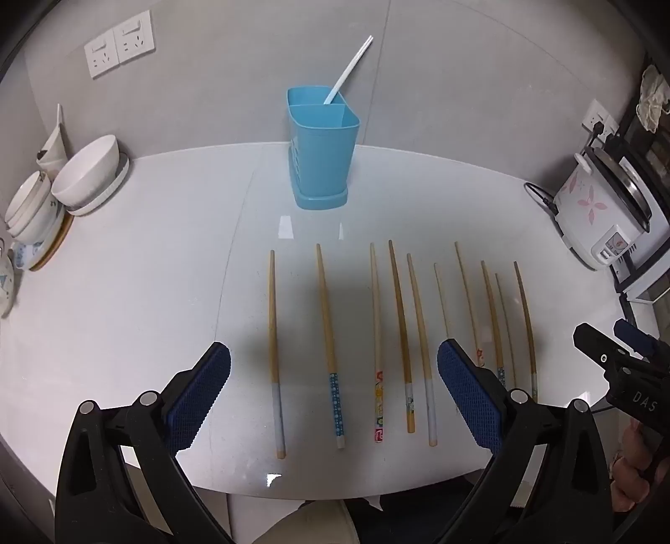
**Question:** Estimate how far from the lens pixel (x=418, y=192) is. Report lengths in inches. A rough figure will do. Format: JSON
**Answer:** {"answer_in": 15}

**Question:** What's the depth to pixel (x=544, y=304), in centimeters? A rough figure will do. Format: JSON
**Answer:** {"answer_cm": 31}

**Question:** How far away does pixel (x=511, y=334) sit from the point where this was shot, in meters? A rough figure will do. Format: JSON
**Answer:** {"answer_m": 0.28}

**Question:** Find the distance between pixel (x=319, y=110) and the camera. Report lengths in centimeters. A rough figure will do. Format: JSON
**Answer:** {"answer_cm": 29}

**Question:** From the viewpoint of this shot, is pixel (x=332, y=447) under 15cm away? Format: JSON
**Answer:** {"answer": false}

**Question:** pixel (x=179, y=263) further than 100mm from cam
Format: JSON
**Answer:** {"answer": true}

